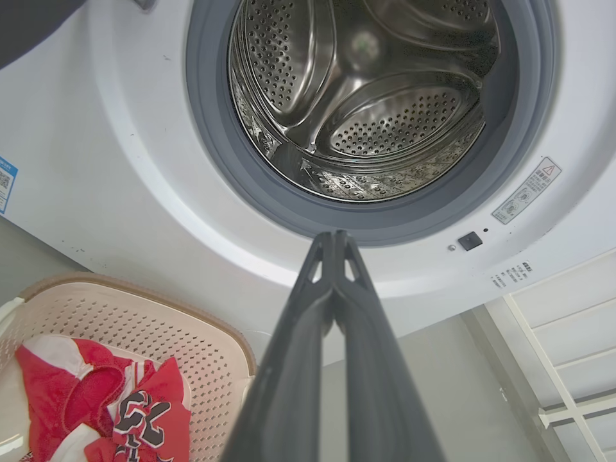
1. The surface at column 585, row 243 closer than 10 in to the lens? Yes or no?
no
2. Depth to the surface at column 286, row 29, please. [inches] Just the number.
24.2
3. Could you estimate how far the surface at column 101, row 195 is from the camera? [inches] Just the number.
16.0
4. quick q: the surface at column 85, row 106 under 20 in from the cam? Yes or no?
yes
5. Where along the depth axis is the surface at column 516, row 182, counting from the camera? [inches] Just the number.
12.4
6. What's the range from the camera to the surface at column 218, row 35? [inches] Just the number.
11.3
